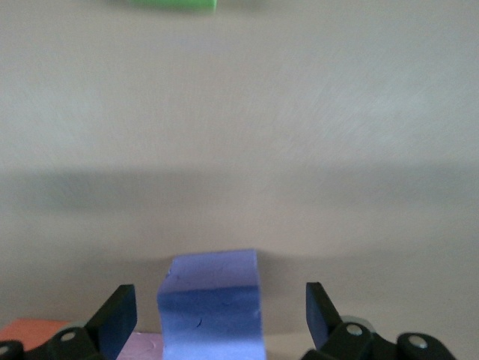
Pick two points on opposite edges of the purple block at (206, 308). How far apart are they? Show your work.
Actual span ≈ 5.5 cm
Opposite edges: (160, 312), (260, 304)
Span in the image = √((260 - 160)² + (312 - 304)²) = 100 px
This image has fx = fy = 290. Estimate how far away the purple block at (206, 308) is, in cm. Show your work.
Distance = focal length × actual span / span in the image = 290 × 5.5 / 100 = 15.9 cm
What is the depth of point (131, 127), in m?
0.207
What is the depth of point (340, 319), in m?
0.115
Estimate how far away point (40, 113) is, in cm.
20.5
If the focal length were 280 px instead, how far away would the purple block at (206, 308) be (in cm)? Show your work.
Distance = focal length × actual span / span in the image = 280 × 5.5 / 100 = 15.4 cm
